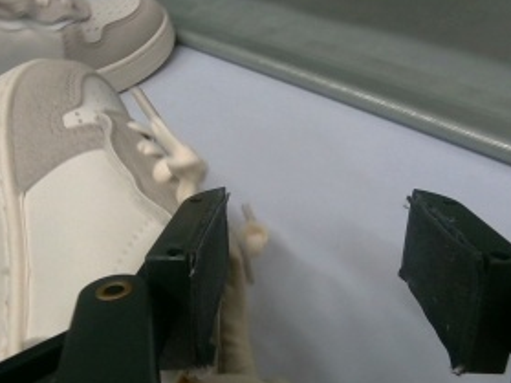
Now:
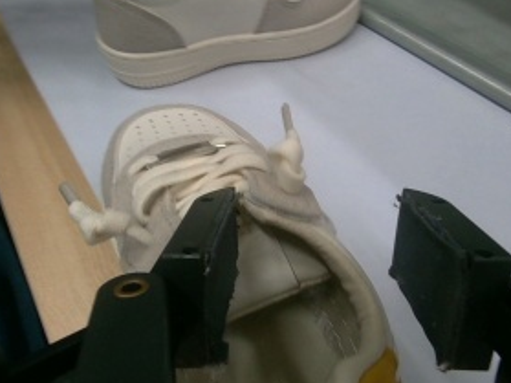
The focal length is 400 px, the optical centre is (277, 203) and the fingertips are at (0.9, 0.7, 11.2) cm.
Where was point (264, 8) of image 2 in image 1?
[64, 54]
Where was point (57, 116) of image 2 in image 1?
out of view
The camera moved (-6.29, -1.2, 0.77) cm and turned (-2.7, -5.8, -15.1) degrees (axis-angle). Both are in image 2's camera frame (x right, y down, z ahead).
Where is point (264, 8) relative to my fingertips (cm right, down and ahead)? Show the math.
Match in image 1: (64, 54)
Lens distortion: small
Without the rotation = (64, 54) rotated by (2.7, 5.8, 15.1) degrees = (156, -5)
Disparity in x = 156 − 264 = -108 px
Pixels from centre = 156 − 277 = -121 px
Depth = (focal length × move right − pixels from centre × move ahead) ÷ disparity = (400 × (-6.29) − (-121) × 0.77) ÷ (-108) = (-2516 − (-93.17)) ÷ (-108) = -2422.83 ÷ (-108) = 22.4 cm
Right of the camera = (x − centre x) × depth ÷ focal length = (264 − 277) × 22.4 ÷ 400 = -0.7 cm
Down from the camera = (y − centre y) × depth ÷ focal length = (8 − 203) × 22.4 ÷ 400 = -10.9 cm
Offset = (right, down, depth) − fingertips = (-0.7, -10.9, 22.4) − (0.9, 0.7, 11.2) = (-1.6, -11.6, 11.2) cm
Would the fingertips close on that exact spot? no
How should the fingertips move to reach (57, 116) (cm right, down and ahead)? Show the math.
Match in image 1: out of view, so can't triangulate
Estimated depth ≈ 21.9 cm
Right of the camera ≈ -12.2 cm
Down from the camera ≈ -4.8 cm
Offset = (right, down, depth) − fingertips = (-12.2, -4.8, 21.9) − (0.9, 0.7, 11.2) = (-13.1, -5.5, 10.7) cm
Would the fingertips close on that exact spot? no
